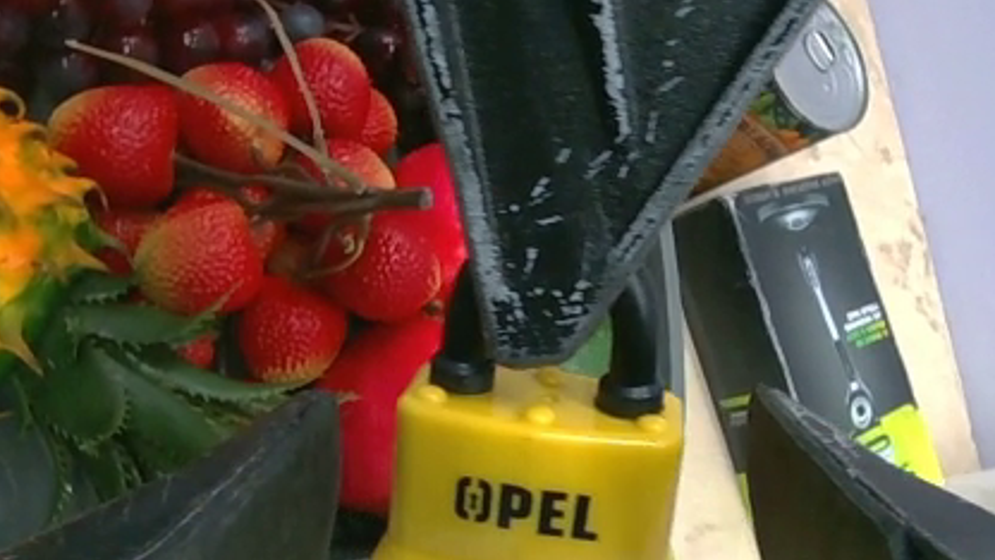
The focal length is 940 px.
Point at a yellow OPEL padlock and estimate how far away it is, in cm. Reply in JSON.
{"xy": [539, 475], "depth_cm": 13.9}
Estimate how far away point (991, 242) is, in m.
0.621
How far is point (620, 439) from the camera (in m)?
0.137
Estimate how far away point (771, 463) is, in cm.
12.8
